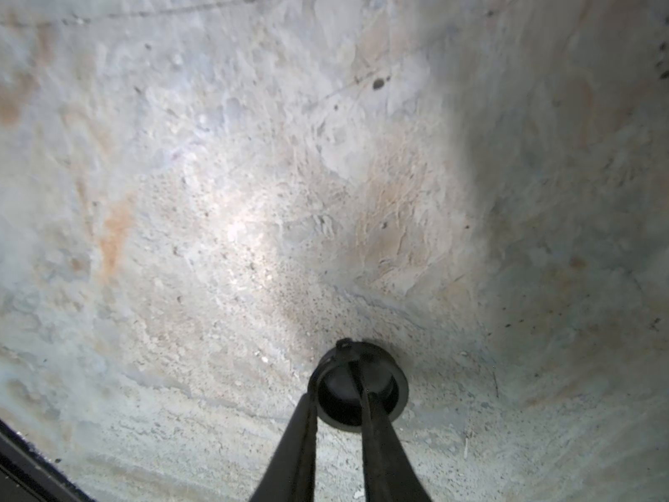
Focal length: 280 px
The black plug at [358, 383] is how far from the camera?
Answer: 10 centimeters
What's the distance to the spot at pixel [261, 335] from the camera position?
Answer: 10 centimeters
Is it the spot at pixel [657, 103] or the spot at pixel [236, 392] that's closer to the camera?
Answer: the spot at pixel [657, 103]
